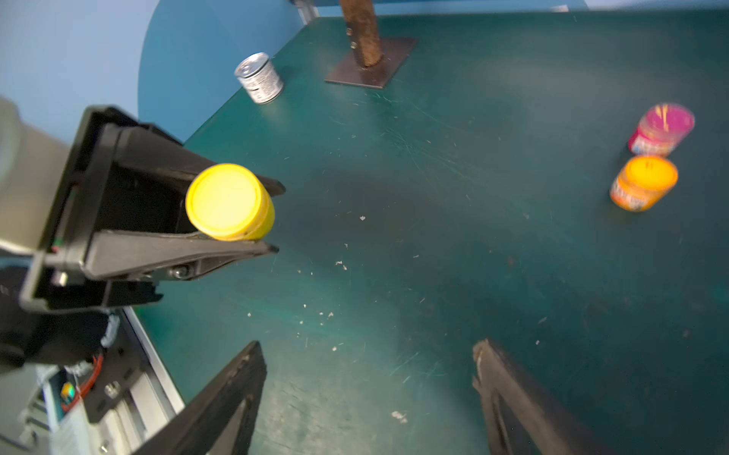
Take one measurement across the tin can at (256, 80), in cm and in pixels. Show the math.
Actual span ≈ 7.1 cm
Opposite edges: (245, 89), (274, 68)
Span in the image = √((274 − 245)² + (89 − 68)²) = 36 px
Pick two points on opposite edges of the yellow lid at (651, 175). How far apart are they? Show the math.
Actual span ≈ 3.1 cm
Opposite edges: (651, 156), (651, 190)
Span in the image = 190 − 156 = 34 px
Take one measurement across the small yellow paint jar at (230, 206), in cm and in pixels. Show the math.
Actual span ≈ 3.2 cm
Opposite edges: (230, 163), (230, 240)
Span in the image = 240 − 163 = 77 px
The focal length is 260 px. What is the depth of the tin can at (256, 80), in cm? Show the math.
Distance = focal length × actual span / span in the image = 260 × 7.1 / 36 = 51.3 cm
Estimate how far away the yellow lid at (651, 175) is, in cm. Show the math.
Distance = focal length × actual span / span in the image = 260 × 3.1 / 34 = 23.7 cm
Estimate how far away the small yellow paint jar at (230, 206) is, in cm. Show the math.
Distance = focal length × actual span / span in the image = 260 × 3.2 / 77 = 10.8 cm
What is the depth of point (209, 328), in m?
0.31
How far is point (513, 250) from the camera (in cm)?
25.8
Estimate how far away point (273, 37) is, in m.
0.67
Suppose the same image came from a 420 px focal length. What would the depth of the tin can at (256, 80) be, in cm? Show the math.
Distance = focal length × actual span / span in the image = 420 × 7.1 / 36 = 82.8 cm
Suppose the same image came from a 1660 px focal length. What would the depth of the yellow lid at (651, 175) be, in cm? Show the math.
Distance = focal length × actual span / span in the image = 1660 × 3.1 / 34 = 151.4 cm
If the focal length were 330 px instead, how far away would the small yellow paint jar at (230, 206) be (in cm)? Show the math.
Distance = focal length × actual span / span in the image = 330 × 3.2 / 77 = 13.7 cm
